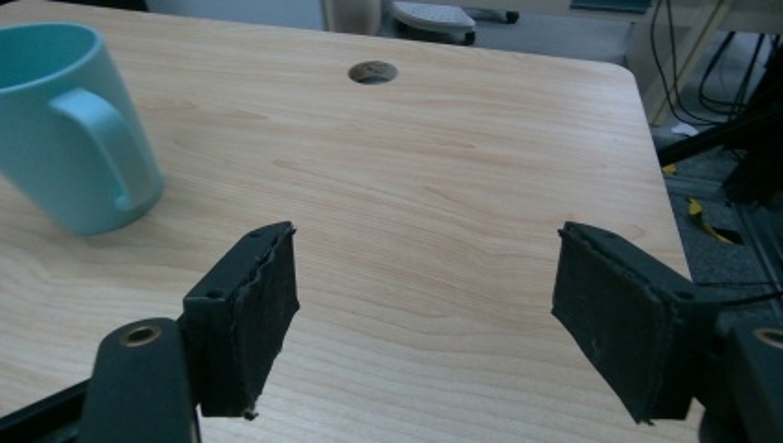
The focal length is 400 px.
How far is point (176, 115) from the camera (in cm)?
35.2
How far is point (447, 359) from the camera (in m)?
0.20
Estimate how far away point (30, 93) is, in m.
0.18
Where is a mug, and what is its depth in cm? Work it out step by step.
Position in the image: (76, 161)
Edge pixels: (22, 25), (104, 231)
Apparent span = √((104 - 22)² + (231 - 25)²) = 222 px
Actual span ≈ 12.5 cm
Distance from the camera = focal length × actual span / apparent span = 400 × 12.5 / 222 = 22.5 cm
